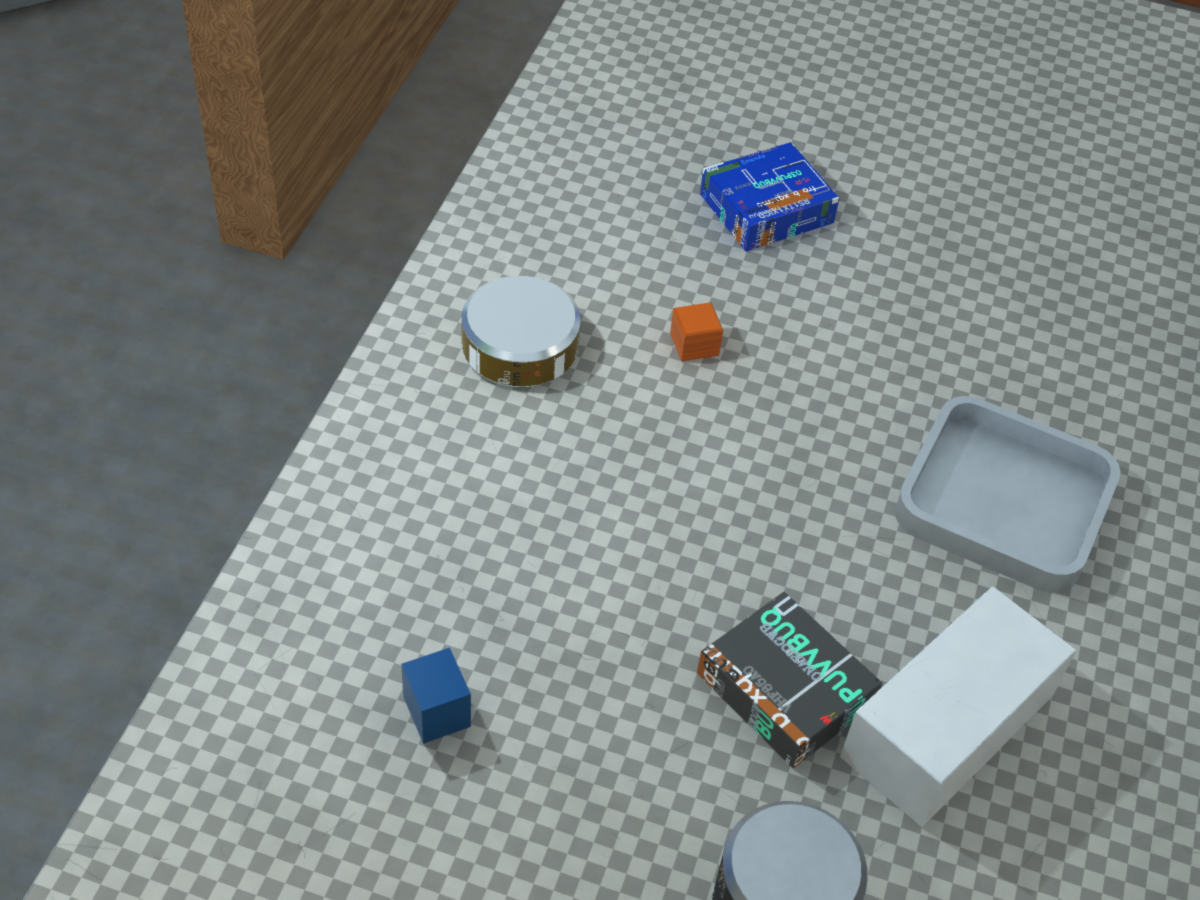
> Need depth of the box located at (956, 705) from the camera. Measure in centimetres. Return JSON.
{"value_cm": 96.2}
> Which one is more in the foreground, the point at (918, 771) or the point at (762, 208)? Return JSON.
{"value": "point at (918, 771)"}
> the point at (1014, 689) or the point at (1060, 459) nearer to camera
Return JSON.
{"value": "point at (1014, 689)"}
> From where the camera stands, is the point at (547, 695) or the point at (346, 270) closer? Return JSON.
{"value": "point at (547, 695)"}
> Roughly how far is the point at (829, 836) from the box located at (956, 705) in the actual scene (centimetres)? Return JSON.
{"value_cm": 15.8}
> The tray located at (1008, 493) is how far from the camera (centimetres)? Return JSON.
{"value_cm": 113.4}
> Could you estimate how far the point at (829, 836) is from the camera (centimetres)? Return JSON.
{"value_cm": 84.3}
